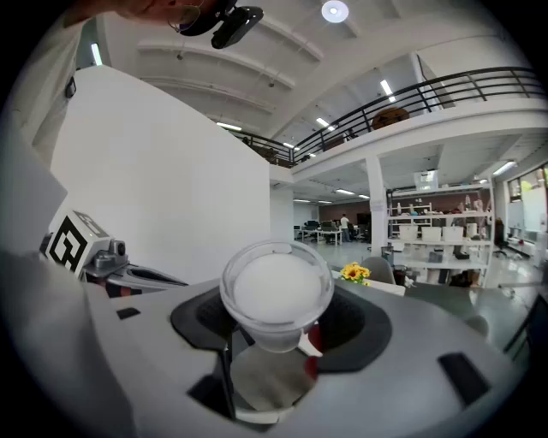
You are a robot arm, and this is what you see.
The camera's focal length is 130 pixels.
Estimate the real-world distance between pixel column 222, row 138 and pixel column 292, row 174. Give it in feet. A rough figure will do.

Roughly 10 ft

how far behind pixel column 222, row 138, depth-wise, is pixel column 357, row 190 in feet? A rough figure will do.

Roughly 13 ft

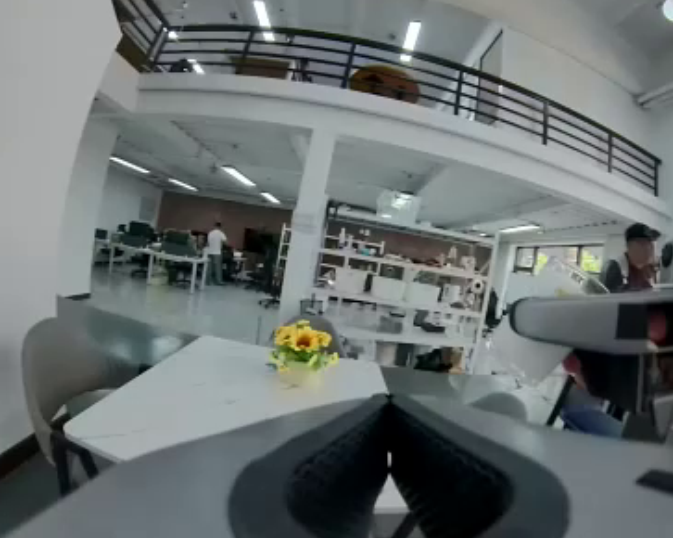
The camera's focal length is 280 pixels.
Estimate the real-world distance between pixel column 434, row 167 and pixel column 581, row 173. Give it in feet. A rough figure will do.

Roughly 6 ft

how far behind pixel column 243, row 381, depth-wise, is pixel column 266, row 101 in feet? A rough figure will do.

Roughly 6 ft

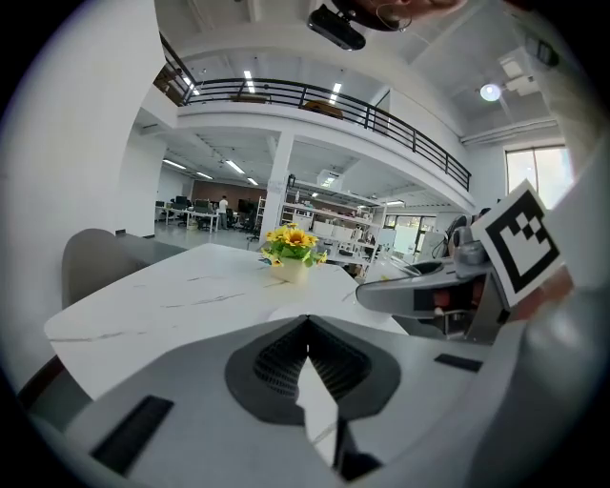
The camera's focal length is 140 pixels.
Estimate the real-world distance between pixel column 315, row 125 and pixel column 356, row 269. Give it in feet. A rough figure will do.

Roughly 10 ft

